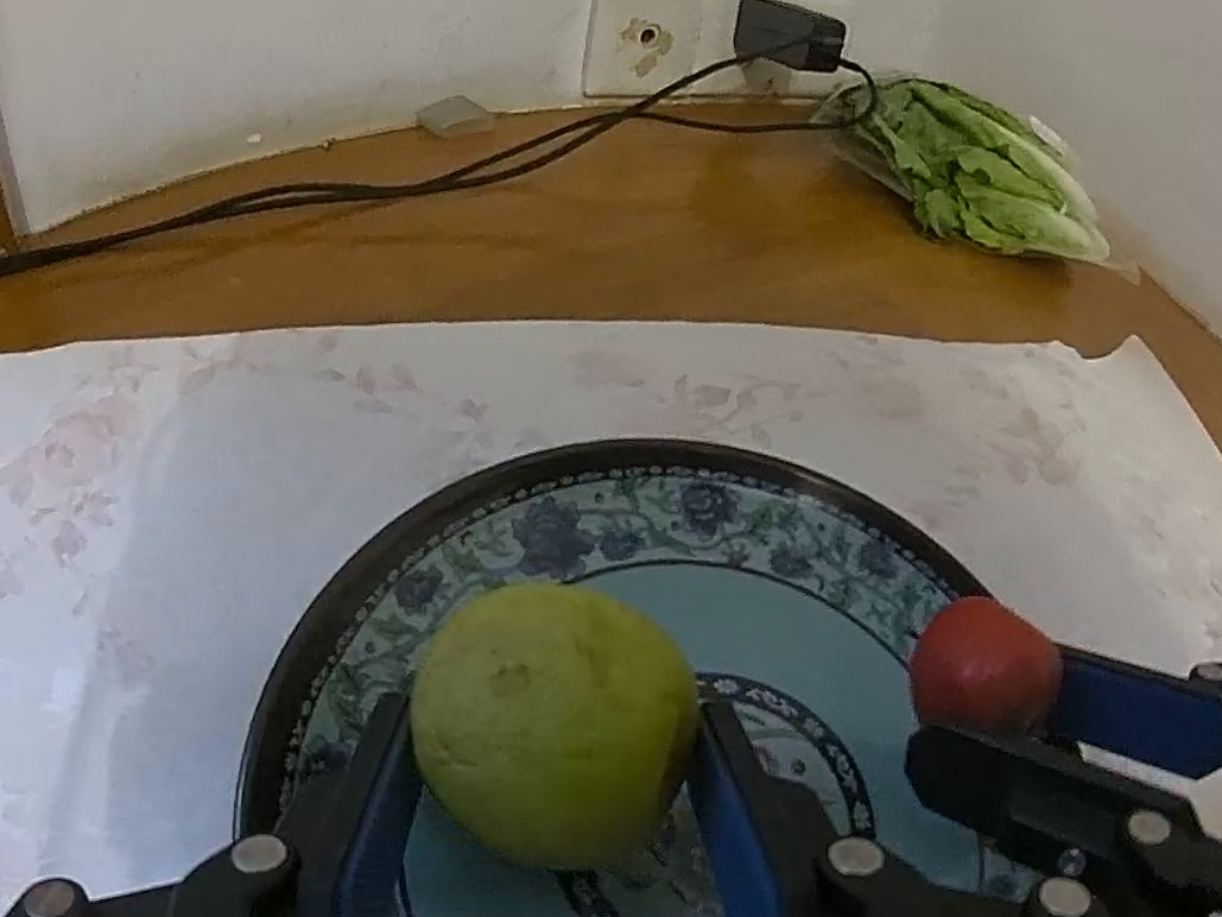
> check: width of the big green fruit < 6 centimetres?
Yep
> What's the range from the camera to the big green fruit (cm)? No need to be exact. Write numbers in words.
Nine centimetres
